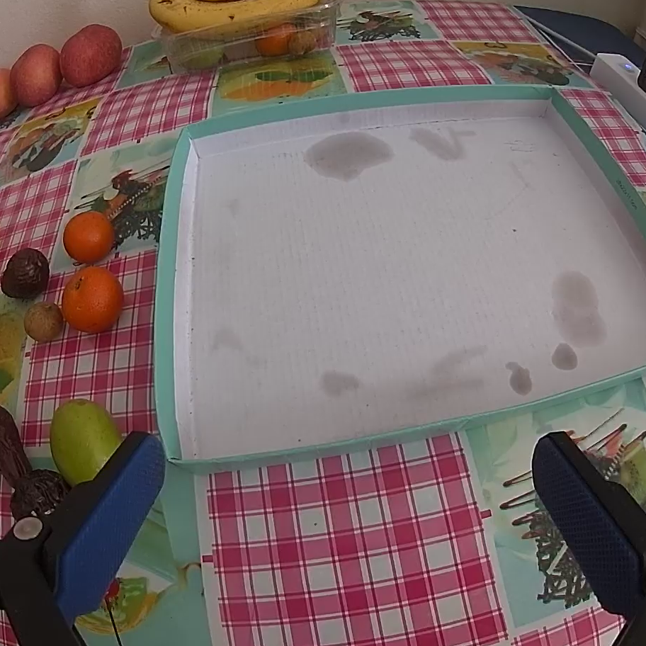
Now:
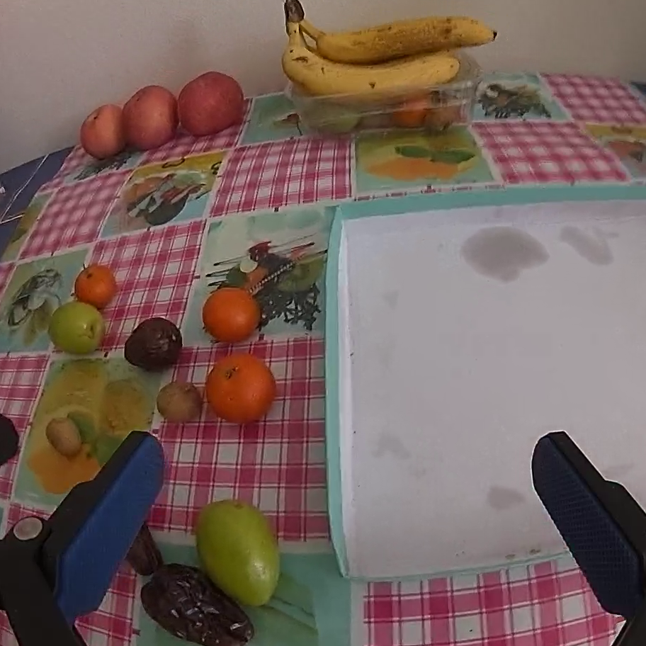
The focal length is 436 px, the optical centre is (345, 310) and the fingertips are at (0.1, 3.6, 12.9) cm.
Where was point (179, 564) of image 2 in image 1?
[39, 470]
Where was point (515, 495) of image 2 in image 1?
[352, 380]
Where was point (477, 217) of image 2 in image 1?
[323, 125]
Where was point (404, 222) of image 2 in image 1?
[249, 136]
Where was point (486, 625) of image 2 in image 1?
[332, 517]
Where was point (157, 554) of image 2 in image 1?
[27, 468]
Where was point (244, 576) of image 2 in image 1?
[87, 469]
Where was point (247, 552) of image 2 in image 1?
[87, 444]
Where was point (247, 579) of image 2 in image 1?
[89, 471]
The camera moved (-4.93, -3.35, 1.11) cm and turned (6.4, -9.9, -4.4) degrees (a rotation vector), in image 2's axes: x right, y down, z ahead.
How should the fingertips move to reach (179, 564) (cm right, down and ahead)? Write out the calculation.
In image 1: (39, 470)
Lens distortion: too large to triangulate
Depth by eye ≈ 17.4 cm
Right of the camera ≈ -8.1 cm
Down from the camera ≈ 12.3 cm
Offset = (right, down, depth) - fingertips = (-8.1, 12.3, 17.4) - (0.1, 3.6, 12.9) = (-8.2, 8.7, 4.5) cm
Between the fingers? no
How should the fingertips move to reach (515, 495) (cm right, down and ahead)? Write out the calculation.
In image 1: (352, 380)
Lens distortion: too large to triangulate
Depth by eye ≈ 19.1 cm
Right of the camera ≈ 8.4 cm
Down from the camera ≈ 9.2 cm
Offset = (right, down, depth) - fingertips = (8.4, 9.2, 19.1) - (0.1, 3.6, 12.9) = (8.3, 5.6, 6.2) cm
Between the fingers? no
